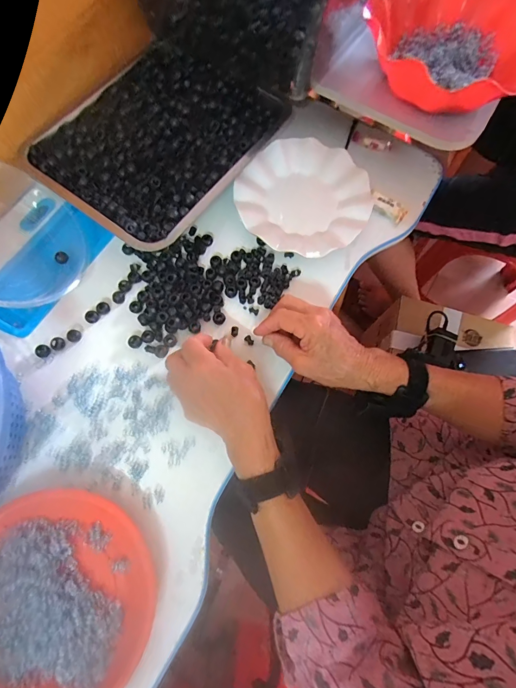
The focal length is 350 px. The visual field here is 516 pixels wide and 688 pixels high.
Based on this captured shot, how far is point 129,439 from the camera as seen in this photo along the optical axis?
1.298 ft

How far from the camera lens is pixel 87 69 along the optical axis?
18.52 inches

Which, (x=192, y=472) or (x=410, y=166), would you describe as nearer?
(x=192, y=472)

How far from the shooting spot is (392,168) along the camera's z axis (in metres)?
0.518

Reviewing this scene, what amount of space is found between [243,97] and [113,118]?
0.588 ft

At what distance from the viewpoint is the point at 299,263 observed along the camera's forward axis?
46.8 centimetres

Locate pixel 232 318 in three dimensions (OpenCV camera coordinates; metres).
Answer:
(-0.032, -0.031, 0.446)

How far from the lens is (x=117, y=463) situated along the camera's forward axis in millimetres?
387

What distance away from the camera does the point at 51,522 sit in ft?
1.193

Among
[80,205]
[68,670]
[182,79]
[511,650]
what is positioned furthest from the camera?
[182,79]

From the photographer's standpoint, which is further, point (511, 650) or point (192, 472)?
point (192, 472)

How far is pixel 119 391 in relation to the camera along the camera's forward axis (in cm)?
41.1

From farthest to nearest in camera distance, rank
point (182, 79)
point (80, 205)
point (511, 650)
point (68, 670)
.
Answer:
point (182, 79) > point (80, 205) > point (68, 670) > point (511, 650)

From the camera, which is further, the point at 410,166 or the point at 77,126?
the point at 410,166

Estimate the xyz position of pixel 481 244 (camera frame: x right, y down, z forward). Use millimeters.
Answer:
(450, -199, 709)

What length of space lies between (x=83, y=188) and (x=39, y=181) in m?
0.051

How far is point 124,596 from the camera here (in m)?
0.345

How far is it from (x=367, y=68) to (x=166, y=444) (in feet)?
1.783

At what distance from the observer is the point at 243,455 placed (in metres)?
0.332

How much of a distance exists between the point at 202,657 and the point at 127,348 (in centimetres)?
84.5

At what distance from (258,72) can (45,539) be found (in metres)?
0.584

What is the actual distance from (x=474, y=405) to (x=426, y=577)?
6.62 inches

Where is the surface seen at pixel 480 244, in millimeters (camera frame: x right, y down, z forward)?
(446, -199, 708)
